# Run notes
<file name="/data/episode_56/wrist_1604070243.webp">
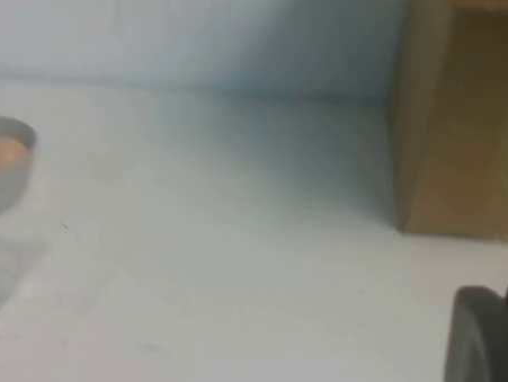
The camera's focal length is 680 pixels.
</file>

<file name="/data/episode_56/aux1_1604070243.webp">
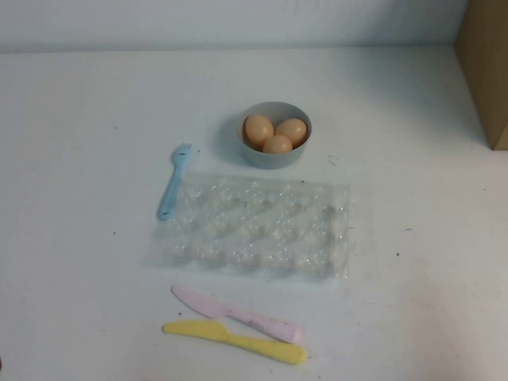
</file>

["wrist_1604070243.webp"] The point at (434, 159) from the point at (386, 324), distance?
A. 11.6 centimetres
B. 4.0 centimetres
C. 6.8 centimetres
A
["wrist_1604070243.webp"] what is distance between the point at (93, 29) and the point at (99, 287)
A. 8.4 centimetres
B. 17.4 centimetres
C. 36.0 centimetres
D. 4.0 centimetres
C
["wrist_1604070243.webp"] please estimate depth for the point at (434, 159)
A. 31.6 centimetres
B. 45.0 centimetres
B
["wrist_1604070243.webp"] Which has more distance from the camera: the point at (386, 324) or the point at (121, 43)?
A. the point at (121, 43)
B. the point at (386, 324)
A
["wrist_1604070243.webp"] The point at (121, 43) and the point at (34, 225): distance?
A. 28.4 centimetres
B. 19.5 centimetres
A
